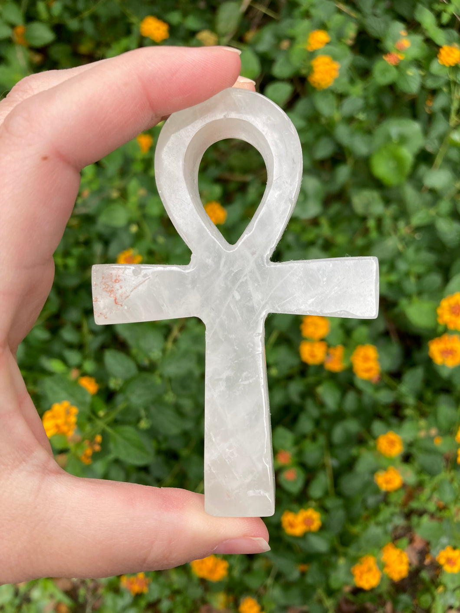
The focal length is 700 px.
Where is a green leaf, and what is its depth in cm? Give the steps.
Pixel: (130, 445)
Endpoints: (110, 430), (150, 461)
Size in the image = sqrt((150 - 110)^2 + (461 - 430)^2) = 51 px
Physical size ≈ 3.1 cm
Depth = focal length * physical size / size in the image = 700 * 3.1 / 51 = 42.5 cm
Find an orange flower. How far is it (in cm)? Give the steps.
Pixel: (60, 419)
Endpoints: (46, 433), (75, 406)
Size in the image = sqrt((75 - 46)^2 + (433 - 406)^2) = 40 px
Physical size ≈ 2.4 cm
Depth = focal length * physical size / size in the image = 700 * 2.4 / 40 = 42.0 cm
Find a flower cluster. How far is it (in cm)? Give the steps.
Pixel: (300, 522)
Endpoints: (281, 524), (320, 519)
Size in the image = sqrt((320 - 281)^2 + (524 - 519)^2) = 39 px
Physical size ≈ 2.7 cm
Depth = focal length * physical size / size in the image = 700 * 2.7 / 39 = 48.5 cm
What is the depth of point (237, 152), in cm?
56.8
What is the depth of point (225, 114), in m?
0.36
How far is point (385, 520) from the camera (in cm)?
51.7
